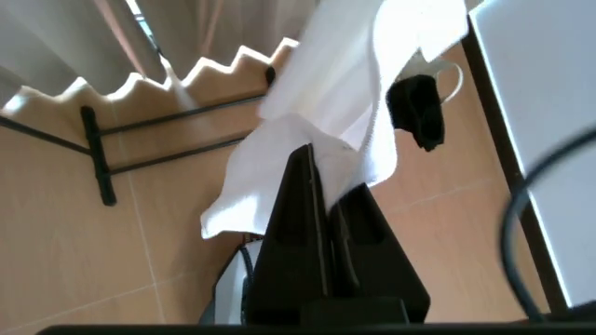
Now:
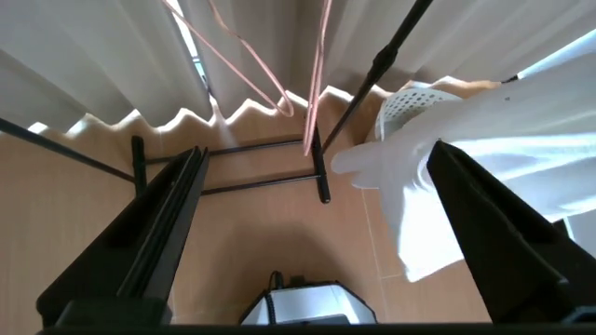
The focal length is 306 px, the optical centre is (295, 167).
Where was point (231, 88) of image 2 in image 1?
[182, 47]
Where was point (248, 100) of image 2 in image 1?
[202, 58]
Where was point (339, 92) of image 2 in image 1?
[294, 43]
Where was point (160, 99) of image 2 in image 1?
[105, 62]
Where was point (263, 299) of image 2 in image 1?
[238, 253]
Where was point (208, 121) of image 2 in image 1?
[162, 84]
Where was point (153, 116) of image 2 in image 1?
[101, 84]
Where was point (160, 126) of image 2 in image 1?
[110, 93]
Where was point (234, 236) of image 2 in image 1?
[204, 199]
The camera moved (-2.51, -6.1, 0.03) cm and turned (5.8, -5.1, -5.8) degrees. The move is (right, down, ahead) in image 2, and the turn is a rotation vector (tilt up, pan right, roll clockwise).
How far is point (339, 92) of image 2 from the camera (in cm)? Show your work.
Match in image 1: (294, 43)
Lens distortion: small
Without the rotation = (294, 43) rotated by (-5.8, 5.1, 5.8) degrees = (332, 79)
Parallax in y = 79 - 92 = -13 px
Pixels from centre = 79 - 167 = -88 px
Depth = (focal length * move down - pixels from centre * move ahead) / parallax = (306 * (-6.1) - (-88) * 0.03) / (-13) = (-1866.6 - (-2.64)) / (-13) = -1863.96 / (-13) = 143.4 cm
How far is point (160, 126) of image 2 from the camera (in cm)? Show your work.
Match in image 1: (110, 93)
Lens distortion: small
Without the rotation = (110, 93) rotated by (-5.8, 5.1, 5.8) degrees = (155, 112)
Parallax in y = 112 - 126 = -14 px
Pixels from centre = 112 - 167 = -55 px
Depth = (focal length * move down - pixels from centre * move ahead) / parallax = (306 * (-6.1) - (-55) * 0.03) / (-14) = (-1866.6 - (-1.65)) / (-14) = -1864.95 / (-14) = 133.2 cm
